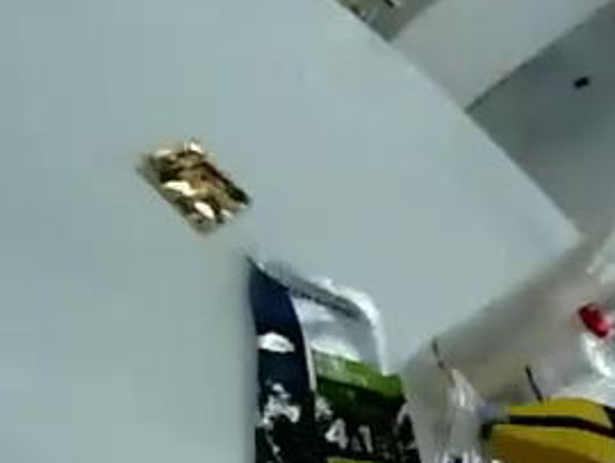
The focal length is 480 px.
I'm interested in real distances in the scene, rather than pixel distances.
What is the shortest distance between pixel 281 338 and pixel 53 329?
4.97 inches

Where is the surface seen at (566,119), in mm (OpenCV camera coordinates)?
(1664, -821, 2856)

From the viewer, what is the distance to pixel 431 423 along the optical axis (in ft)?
0.989

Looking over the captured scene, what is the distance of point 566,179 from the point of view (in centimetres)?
272.7

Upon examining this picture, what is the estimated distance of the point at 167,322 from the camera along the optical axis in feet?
0.743

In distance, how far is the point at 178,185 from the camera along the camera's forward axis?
0.970 ft

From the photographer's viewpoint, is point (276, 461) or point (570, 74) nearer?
point (276, 461)

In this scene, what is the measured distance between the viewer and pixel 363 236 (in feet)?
1.346

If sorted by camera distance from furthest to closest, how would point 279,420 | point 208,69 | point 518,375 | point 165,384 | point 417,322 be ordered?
point 208,69 > point 417,322 > point 518,375 > point 279,420 > point 165,384

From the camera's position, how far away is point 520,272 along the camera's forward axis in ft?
2.208

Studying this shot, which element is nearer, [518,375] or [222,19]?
[518,375]

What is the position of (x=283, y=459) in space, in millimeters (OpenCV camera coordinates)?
(-14, 106, 210)

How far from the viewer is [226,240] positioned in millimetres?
295

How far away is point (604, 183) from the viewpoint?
2504 millimetres

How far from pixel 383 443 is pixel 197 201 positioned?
0.185 meters

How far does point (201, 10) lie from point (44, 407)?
463 millimetres

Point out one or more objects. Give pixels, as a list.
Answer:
- small clear sachet (447, 452)

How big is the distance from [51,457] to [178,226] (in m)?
0.152
